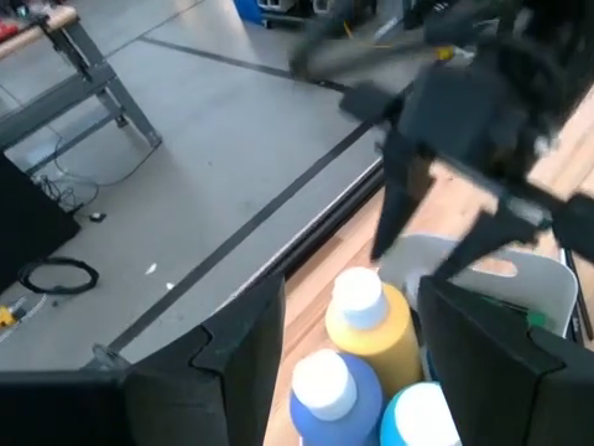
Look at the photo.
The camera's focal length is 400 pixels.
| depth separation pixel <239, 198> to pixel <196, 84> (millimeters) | 1094 |
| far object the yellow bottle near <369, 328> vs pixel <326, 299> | pixel <326, 299> |
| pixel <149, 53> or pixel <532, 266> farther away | pixel <149, 53> |
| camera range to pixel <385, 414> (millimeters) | 200 |
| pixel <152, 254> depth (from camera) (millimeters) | 1902 |
